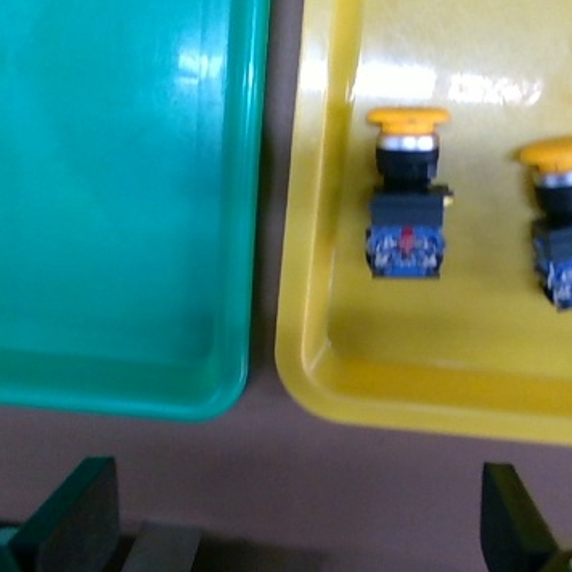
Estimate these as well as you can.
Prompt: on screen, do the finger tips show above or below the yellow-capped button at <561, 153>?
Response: below

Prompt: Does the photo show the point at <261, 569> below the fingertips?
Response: yes

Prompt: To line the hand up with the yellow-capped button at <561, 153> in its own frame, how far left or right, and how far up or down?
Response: right: 11.0 centimeters, then up: 9.0 centimeters

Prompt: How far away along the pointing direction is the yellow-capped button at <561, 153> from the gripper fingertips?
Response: 12.9 centimeters

